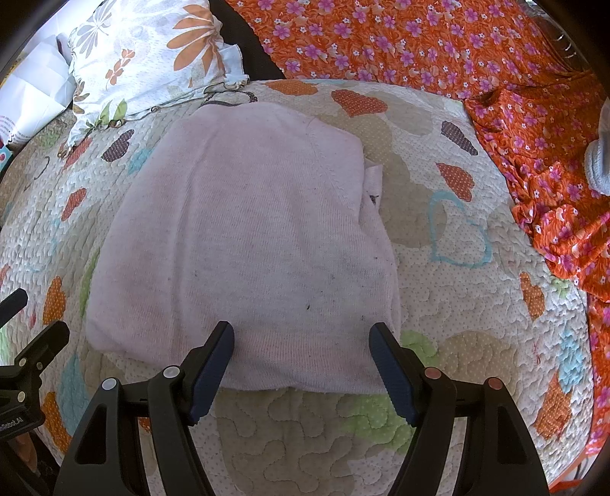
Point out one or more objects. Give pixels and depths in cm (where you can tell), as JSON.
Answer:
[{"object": "heart-patterned quilt", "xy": [477, 305], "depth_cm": 16.8}, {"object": "grey cloth", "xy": [599, 153]}, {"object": "pale pink knit garment", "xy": [244, 237], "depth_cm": 13.9}, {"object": "orange flowered cloth", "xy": [439, 46]}]

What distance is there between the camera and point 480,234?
0.20m

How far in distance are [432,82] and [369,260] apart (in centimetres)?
48.7

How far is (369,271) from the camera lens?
13.2 centimetres

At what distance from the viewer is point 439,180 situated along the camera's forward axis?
9.03 inches

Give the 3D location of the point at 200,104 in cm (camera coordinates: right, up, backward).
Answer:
(-16.4, 25.6, -29.2)

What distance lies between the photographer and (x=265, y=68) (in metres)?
0.34

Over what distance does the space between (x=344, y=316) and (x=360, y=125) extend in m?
0.25

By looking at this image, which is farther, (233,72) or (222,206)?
(233,72)

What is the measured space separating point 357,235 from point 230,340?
0.09 metres

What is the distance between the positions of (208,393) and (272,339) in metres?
0.05

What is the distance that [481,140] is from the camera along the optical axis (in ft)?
0.90

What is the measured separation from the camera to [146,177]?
5.83 inches

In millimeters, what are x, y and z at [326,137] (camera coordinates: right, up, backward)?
(25, 123, -209)

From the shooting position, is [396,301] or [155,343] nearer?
[155,343]

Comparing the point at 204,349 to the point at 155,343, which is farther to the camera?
the point at 155,343

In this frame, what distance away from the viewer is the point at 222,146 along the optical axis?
0.18 meters

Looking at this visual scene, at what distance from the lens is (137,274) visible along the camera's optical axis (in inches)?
4.66
